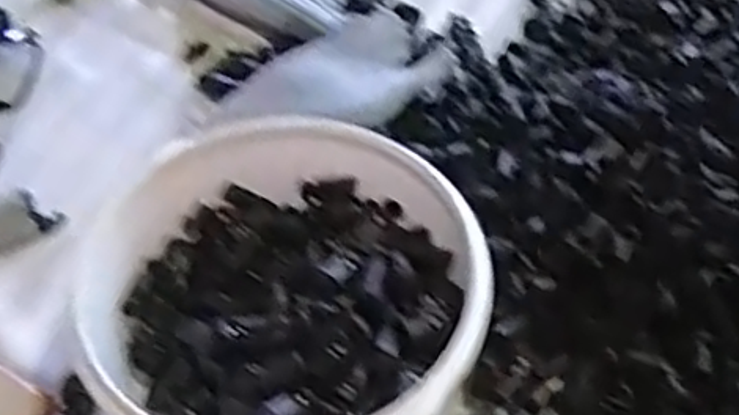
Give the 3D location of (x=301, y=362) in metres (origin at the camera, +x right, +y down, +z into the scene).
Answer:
(-0.026, 0.060, 0.374)

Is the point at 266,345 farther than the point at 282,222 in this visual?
No

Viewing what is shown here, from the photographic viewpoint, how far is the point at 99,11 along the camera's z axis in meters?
0.60

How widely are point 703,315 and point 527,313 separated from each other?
0.08 meters

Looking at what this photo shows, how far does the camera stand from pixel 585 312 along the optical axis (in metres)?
0.43

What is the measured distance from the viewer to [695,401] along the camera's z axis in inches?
16.00

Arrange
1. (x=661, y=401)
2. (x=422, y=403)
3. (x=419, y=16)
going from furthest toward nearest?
(x=419, y=16)
(x=661, y=401)
(x=422, y=403)

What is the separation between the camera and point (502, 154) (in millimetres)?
473

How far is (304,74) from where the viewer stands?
514mm

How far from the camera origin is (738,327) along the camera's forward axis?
40.8 cm

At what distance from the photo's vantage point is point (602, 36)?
54.4 centimetres

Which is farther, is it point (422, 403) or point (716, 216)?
point (716, 216)

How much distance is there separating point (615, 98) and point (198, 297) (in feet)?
0.75

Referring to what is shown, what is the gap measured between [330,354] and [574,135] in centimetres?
17.0

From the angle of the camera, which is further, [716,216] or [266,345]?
[716,216]

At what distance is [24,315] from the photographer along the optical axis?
47.2 centimetres

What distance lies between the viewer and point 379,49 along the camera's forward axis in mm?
537

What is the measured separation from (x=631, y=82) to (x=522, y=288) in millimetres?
138

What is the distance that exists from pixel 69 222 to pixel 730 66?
1.139 ft

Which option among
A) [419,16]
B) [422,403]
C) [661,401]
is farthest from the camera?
[419,16]

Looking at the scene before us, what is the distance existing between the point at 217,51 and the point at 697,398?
0.33m

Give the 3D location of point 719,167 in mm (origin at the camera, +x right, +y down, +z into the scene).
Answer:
(164, -19, 438)

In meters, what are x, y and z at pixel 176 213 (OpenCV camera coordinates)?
(-0.086, 0.003, 0.438)
